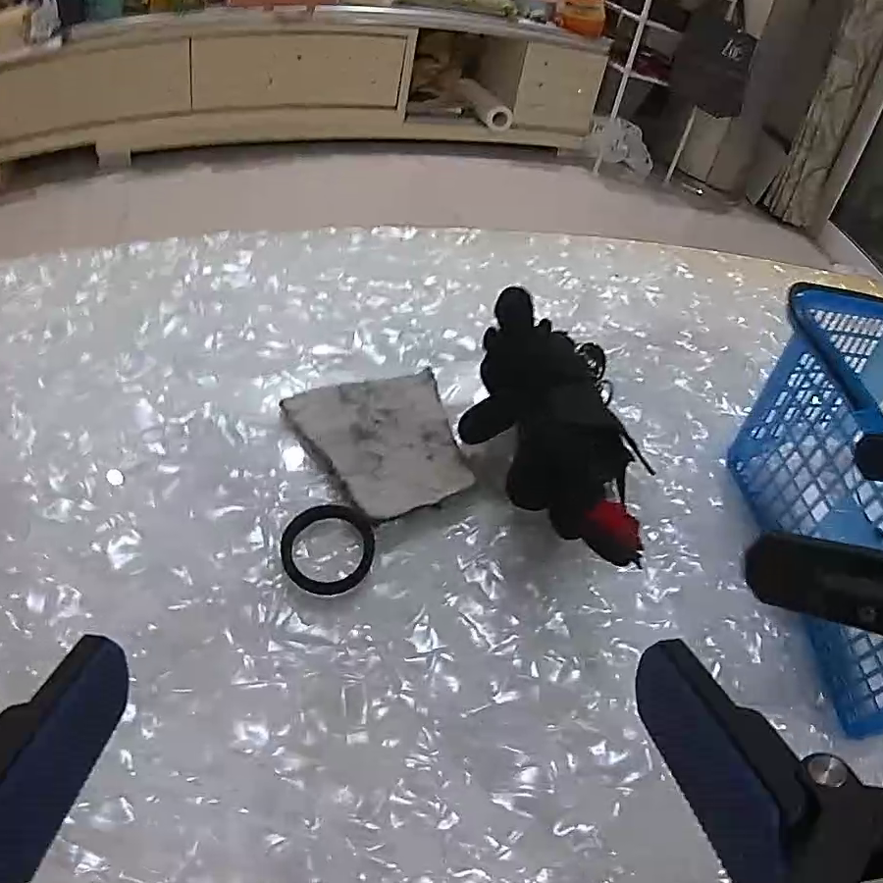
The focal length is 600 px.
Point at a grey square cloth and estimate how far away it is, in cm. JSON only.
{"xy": [379, 449], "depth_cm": 32.5}
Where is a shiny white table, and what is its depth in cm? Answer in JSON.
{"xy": [369, 837], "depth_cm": 21.6}
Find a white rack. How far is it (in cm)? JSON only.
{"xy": [673, 32], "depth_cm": 120.3}
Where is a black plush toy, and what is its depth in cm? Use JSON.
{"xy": [550, 435], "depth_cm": 29.5}
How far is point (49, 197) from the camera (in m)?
1.24
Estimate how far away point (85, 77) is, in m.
1.11
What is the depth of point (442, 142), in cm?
157.0
